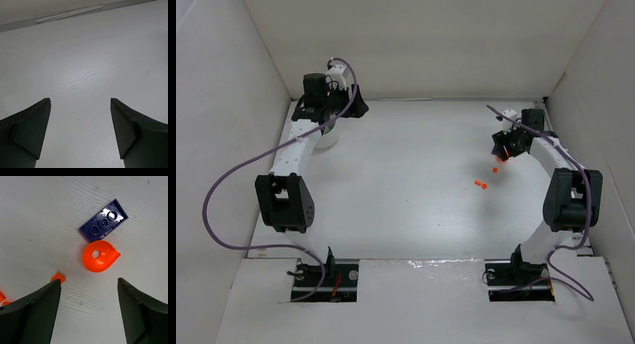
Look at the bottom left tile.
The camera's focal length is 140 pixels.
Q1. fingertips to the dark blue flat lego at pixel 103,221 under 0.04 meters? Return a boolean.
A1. False

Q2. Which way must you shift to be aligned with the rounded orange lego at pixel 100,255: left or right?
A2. Right

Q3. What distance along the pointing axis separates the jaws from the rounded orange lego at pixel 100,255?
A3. Approximately 0.06 meters

